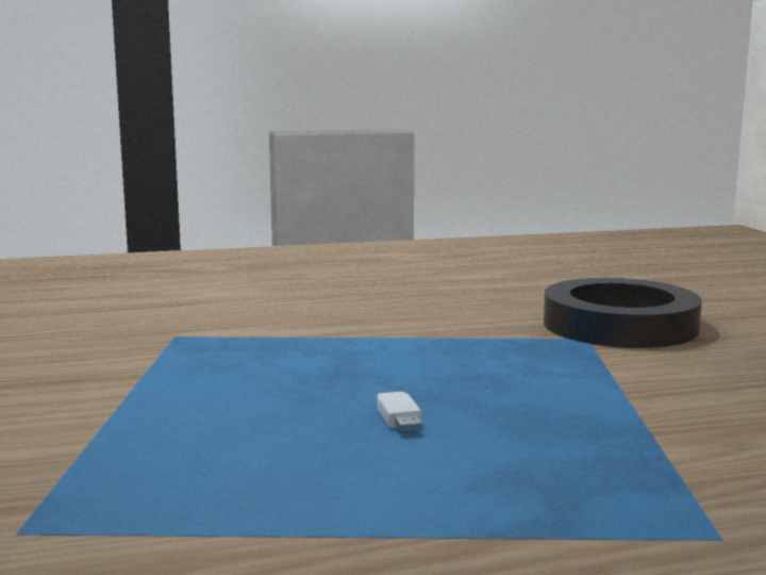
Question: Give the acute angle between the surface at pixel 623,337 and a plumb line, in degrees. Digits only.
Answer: 0

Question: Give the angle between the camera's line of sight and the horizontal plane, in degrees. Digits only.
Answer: 14

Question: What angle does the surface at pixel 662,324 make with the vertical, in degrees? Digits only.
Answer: 0

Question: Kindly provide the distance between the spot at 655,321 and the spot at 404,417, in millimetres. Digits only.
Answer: 231

